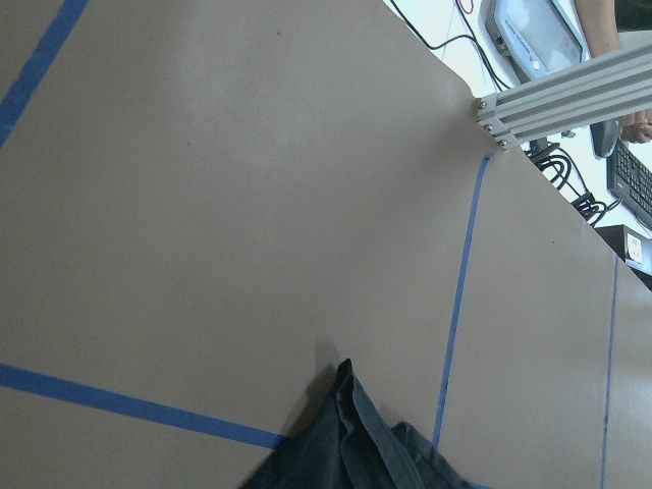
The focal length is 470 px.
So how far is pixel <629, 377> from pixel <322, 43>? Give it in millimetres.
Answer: approximately 735 millimetres
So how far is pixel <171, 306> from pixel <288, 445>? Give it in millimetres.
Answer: approximately 129 millimetres
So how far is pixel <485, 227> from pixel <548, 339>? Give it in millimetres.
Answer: approximately 188 millimetres
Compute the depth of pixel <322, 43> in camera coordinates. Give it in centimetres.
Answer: approximately 39.4 centimetres
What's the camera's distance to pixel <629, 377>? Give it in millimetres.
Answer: approximately 773 millimetres
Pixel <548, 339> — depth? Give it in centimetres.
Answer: approximately 60.1 centimetres
